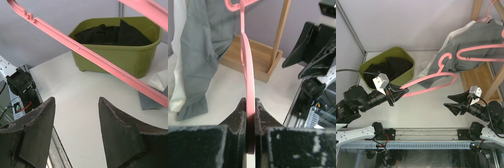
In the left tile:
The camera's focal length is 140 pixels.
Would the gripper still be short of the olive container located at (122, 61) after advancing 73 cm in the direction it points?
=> nope
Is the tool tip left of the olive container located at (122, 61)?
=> yep
